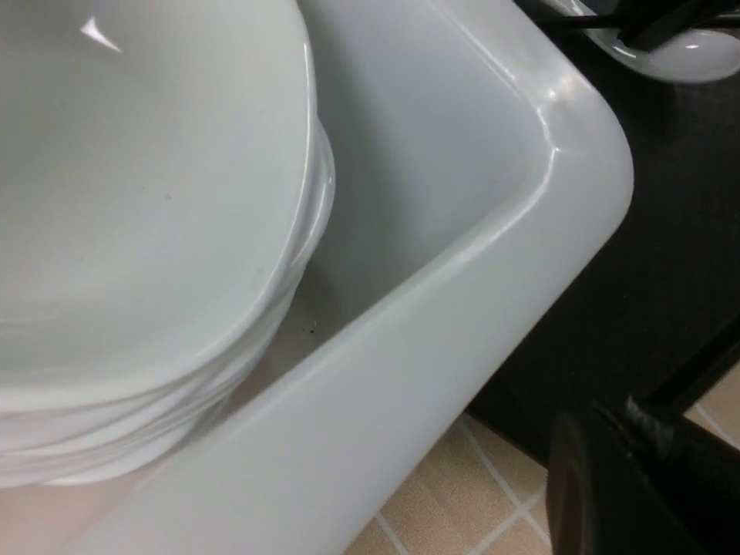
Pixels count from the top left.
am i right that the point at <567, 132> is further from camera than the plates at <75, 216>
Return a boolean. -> False
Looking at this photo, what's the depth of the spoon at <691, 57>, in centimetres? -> 37.2 centimetres
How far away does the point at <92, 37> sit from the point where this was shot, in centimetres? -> 18.8 centimetres
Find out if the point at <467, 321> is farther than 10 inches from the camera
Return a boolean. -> False
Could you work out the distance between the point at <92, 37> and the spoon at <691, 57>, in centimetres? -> 30.9 centimetres
